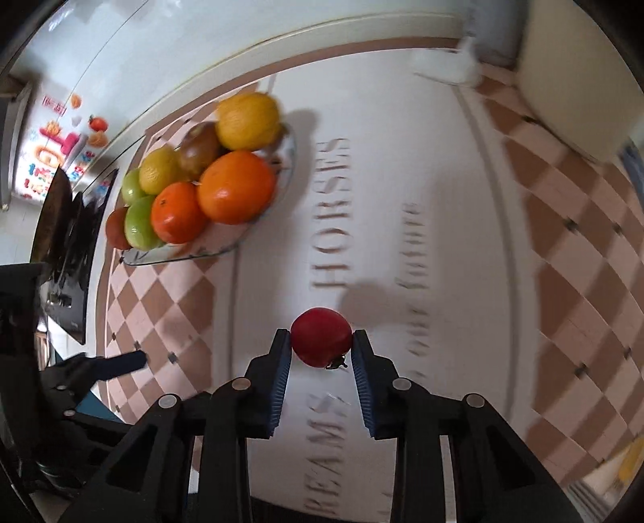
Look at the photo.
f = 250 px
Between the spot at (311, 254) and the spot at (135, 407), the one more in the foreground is the spot at (311, 254).
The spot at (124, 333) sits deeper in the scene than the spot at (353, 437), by 112 millimetres.
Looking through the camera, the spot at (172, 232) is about 198 millimetres away.
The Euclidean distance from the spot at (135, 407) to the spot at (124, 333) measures 109 millimetres.
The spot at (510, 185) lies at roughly 152 millimetres from the camera.
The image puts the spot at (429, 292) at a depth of 162 millimetres.
